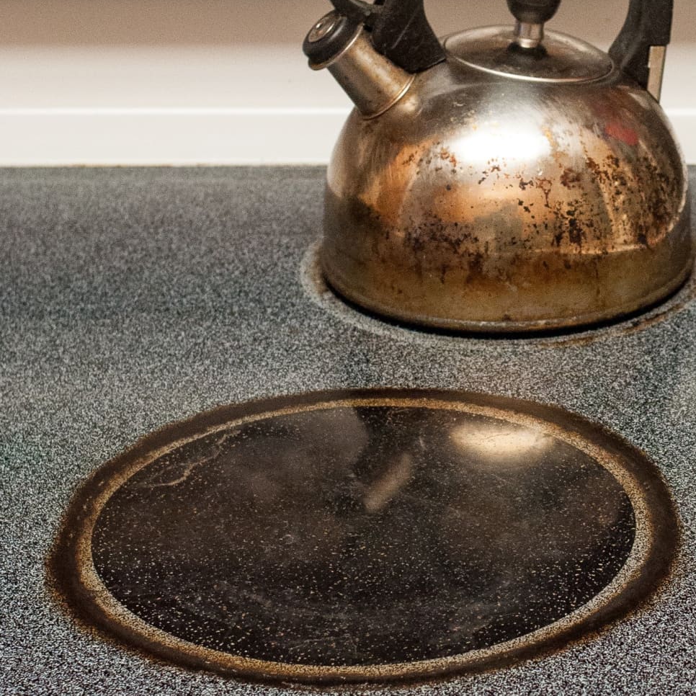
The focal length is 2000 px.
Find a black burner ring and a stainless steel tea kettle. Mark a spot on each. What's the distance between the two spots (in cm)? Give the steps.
Black burner ring: pixel (369, 536), depth ≈ 81.0 cm
Stainless steel tea kettle: pixel (501, 138), depth ≈ 94.6 cm
Offset across the image ≈ 17.0 cm
Depth offset = 94.6 − 81.0 = 13.6 cm
Total distance = √(offset across the image² + depth offset²) = √(17.0² + 13.6²) = 21.8 cm
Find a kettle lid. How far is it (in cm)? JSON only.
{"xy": [531, 40], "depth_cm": 98.8}
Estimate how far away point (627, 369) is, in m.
0.931
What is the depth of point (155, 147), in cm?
119.7
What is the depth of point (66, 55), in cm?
118.8
